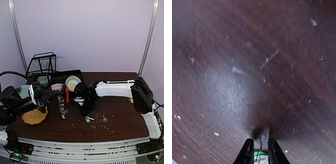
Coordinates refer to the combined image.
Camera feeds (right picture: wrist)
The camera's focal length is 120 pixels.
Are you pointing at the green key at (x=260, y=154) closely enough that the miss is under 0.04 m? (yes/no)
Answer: Yes.
